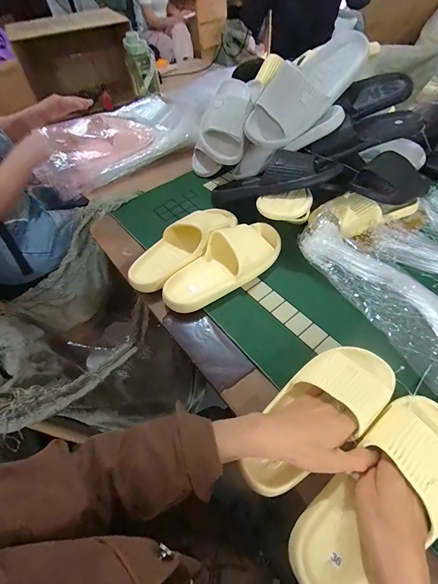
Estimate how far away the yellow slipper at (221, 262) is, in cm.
51.8
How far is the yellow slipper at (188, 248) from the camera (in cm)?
54.6
